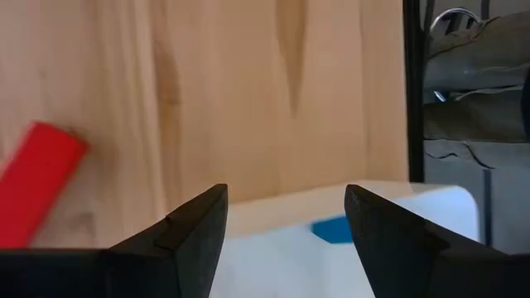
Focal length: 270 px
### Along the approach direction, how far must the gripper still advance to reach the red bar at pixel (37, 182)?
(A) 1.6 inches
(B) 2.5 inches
A

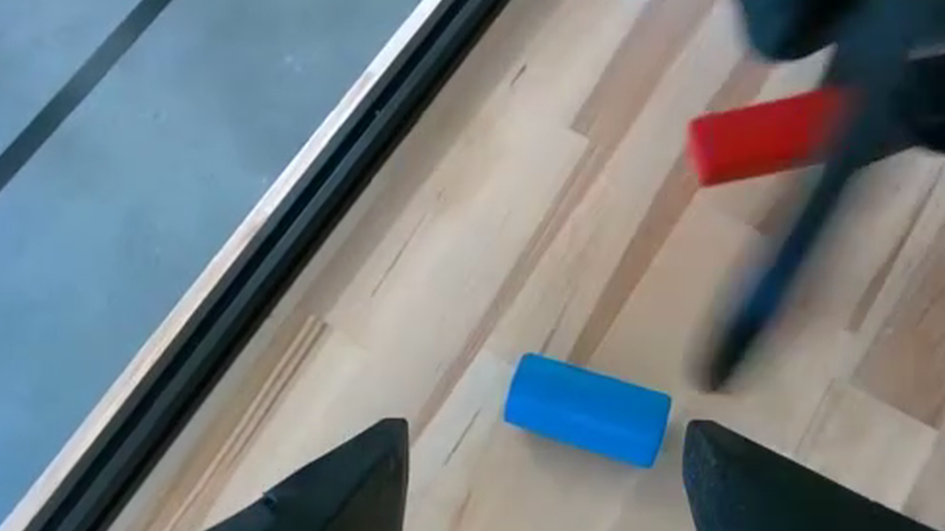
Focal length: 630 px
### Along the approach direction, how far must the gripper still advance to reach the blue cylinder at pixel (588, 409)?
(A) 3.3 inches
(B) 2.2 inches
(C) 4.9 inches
C

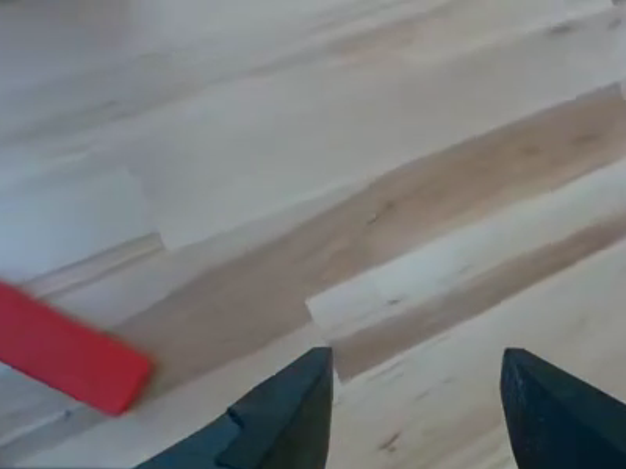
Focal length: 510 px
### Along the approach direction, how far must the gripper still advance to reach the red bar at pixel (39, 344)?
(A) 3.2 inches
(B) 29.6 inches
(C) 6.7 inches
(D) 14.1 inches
A

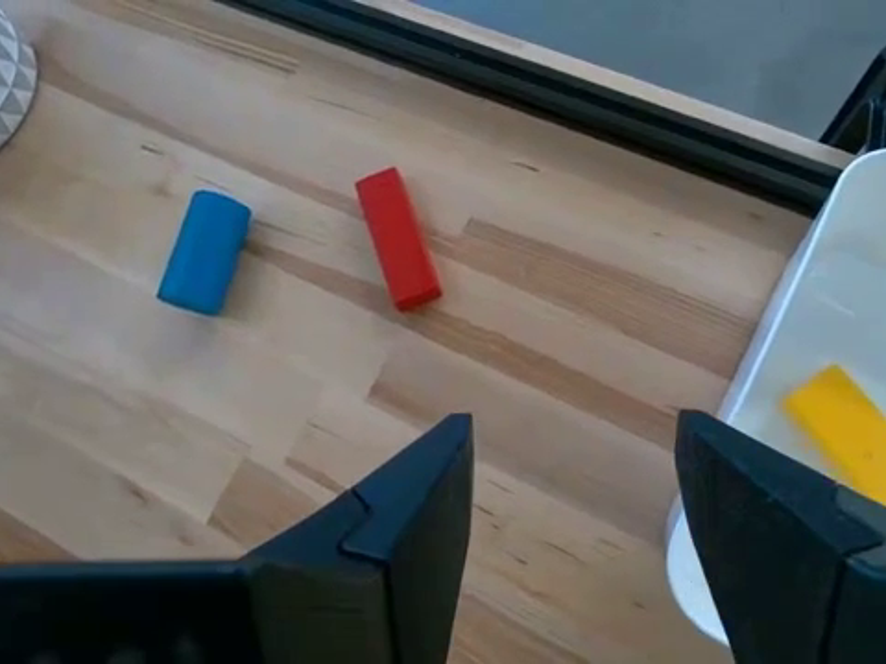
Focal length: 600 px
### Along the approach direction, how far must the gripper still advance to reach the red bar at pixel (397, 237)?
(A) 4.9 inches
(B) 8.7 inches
B

